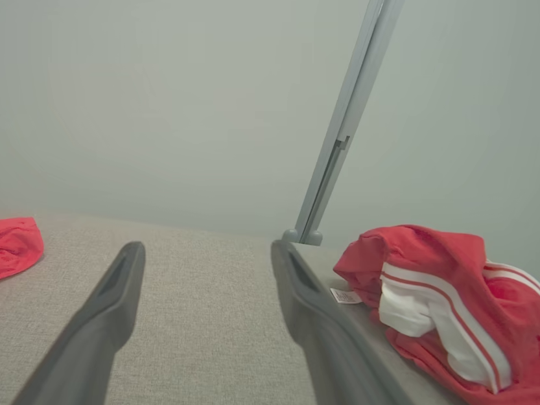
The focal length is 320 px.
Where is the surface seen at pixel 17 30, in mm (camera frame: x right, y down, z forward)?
(-479, -334, 526)

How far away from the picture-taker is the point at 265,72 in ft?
2.245

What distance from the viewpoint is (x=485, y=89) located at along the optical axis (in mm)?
820

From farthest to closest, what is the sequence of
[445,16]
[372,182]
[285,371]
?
[372,182], [445,16], [285,371]

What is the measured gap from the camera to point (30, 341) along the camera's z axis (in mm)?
209

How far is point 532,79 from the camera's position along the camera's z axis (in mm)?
832

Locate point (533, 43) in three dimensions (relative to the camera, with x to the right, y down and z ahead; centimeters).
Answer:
(58.3, -35.5, 79.0)

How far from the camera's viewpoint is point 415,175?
0.887 m

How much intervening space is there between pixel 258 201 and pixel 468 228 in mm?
621

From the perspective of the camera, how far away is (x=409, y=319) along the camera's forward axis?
30.7 cm

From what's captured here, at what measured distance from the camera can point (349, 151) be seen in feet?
2.680

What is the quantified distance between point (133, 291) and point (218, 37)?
0.660 meters

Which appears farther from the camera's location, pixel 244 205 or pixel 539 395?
pixel 244 205

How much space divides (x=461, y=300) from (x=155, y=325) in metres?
0.255

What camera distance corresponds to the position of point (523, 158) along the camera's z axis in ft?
3.055

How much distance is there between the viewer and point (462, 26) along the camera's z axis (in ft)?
2.433

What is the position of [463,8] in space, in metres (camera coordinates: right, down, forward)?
(0.401, -0.405, 0.726)

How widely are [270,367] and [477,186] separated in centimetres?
89.5

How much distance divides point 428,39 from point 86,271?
2.630ft

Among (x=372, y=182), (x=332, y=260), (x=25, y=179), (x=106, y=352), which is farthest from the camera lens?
(x=372, y=182)

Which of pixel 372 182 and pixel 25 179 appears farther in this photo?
pixel 372 182

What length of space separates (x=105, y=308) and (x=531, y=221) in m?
1.252

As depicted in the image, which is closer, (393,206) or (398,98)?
(398,98)
